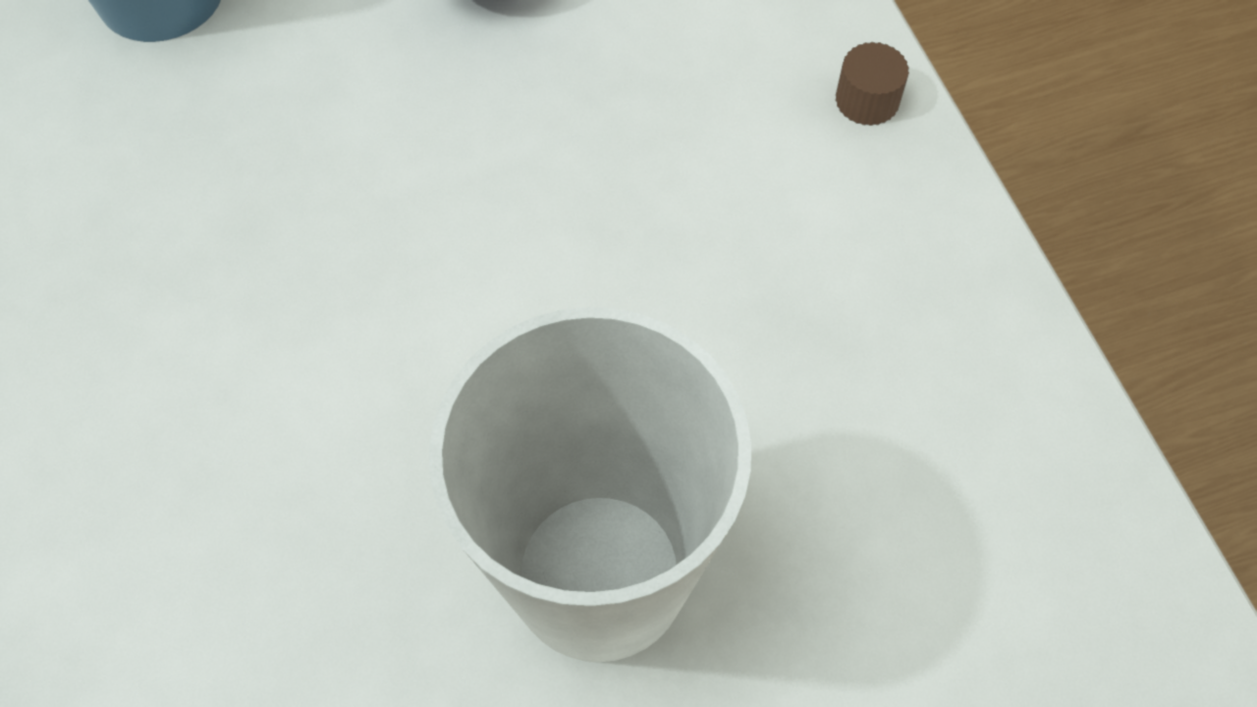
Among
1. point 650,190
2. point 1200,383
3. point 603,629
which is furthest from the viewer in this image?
point 1200,383

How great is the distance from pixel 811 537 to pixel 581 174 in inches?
6.04

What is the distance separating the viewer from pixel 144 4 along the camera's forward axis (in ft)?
1.506

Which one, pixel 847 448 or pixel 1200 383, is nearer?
pixel 847 448

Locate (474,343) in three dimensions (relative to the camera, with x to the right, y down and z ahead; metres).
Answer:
(-0.051, -0.003, 0.421)

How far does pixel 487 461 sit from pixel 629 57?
203 mm

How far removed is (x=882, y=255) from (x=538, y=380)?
15.9 cm

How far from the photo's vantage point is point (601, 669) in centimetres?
37.2

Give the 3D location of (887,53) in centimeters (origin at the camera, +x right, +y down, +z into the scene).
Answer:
(9.2, -10.7, 45.3)

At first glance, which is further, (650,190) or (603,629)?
(650,190)

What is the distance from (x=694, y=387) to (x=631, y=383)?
0.077 feet

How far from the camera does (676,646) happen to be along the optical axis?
0.375m

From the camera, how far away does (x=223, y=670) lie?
0.371 metres

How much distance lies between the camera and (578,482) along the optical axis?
0.382m

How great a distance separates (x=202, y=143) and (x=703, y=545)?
270mm

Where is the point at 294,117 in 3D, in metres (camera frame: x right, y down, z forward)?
(-0.122, -0.086, 0.463)

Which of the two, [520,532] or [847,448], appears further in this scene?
[847,448]

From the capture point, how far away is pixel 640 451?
36.1cm

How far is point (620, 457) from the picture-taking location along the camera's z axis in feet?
1.209

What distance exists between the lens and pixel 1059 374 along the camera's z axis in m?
0.415

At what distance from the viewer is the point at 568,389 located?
338 millimetres

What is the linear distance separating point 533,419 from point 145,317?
0.162 m

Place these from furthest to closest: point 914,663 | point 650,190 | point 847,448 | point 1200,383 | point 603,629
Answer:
point 1200,383, point 650,190, point 847,448, point 914,663, point 603,629
